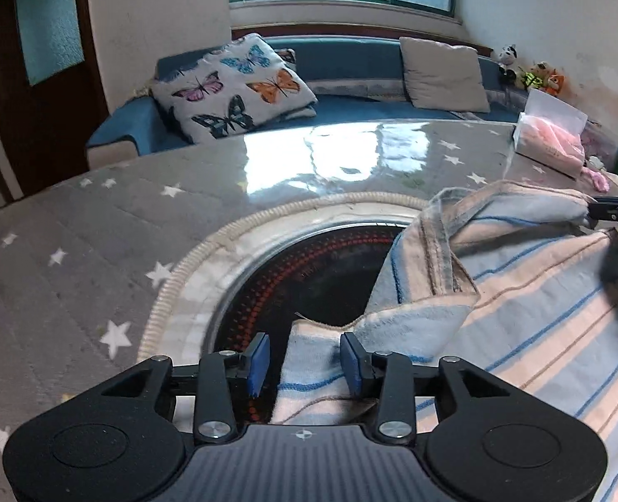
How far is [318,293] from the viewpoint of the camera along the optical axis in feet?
0.67

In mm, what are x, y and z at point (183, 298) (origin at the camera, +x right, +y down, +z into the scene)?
(-84, 31, 194)

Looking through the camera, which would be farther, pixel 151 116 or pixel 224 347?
pixel 151 116

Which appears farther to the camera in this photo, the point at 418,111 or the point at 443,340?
the point at 418,111

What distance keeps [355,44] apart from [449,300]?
1794mm

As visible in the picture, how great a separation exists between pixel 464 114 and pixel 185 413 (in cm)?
197.8

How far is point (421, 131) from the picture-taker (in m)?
0.41

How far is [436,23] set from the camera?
202.1 centimetres

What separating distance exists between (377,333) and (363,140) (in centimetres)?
30.1

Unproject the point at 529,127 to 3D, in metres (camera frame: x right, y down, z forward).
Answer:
(0.339, -0.195, 0.361)

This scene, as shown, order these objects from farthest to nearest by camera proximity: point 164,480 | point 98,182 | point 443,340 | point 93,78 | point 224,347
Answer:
1. point 93,78
2. point 98,182
3. point 224,347
4. point 443,340
5. point 164,480

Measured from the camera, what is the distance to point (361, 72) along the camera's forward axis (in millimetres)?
1580

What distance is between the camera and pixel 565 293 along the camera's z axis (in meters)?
0.19

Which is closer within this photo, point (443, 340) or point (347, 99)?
point (443, 340)

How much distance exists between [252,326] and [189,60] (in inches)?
65.83

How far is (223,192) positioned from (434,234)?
0.656ft

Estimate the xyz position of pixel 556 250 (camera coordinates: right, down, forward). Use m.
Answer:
(0.228, -0.004, 0.219)

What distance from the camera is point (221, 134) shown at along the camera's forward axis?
1.17 m

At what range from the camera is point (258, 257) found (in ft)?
0.74

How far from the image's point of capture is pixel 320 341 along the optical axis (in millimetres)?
170

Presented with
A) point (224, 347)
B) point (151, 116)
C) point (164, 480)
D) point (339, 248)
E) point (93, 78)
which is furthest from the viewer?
point (93, 78)

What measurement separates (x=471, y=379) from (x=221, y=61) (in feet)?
4.98

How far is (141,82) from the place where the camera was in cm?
139.9
